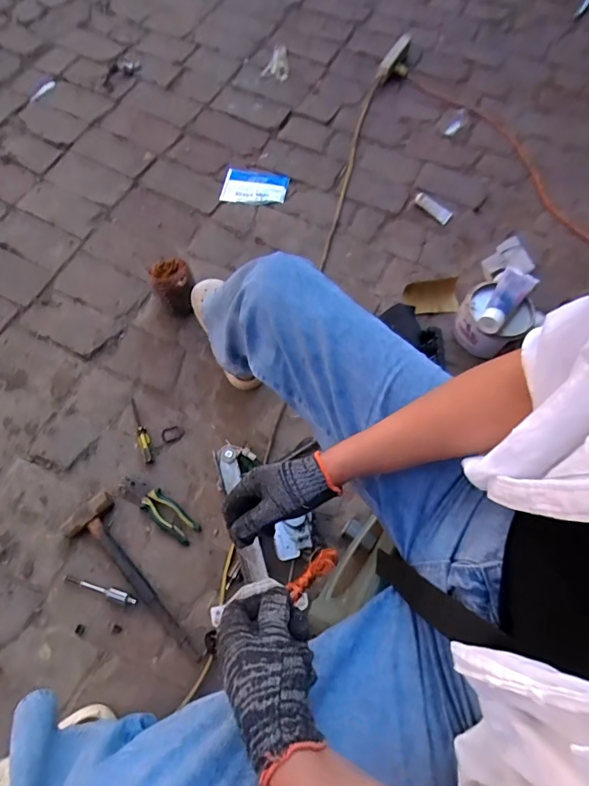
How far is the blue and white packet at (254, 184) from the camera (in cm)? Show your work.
Edges: (222, 185), (287, 191)
Real span across the view ≈ 17.7 cm
Apparent span = √((287 - 222)² + (191 - 185)²) = 65 px
Focal length ≈ 450 px
Depth = focal length · real span / apparent span = 450 · 17.7 / 65 = 122.5 cm
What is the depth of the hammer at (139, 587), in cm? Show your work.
Edges: (63, 524), (200, 657)
Real span across the view ≈ 35.7 cm
Apparent span = √((200 - 63)² + (657 - 524)²) = 191 px
Depth = focal length · real span / apparent span = 450 · 35.7 / 191 = 84.1 cm
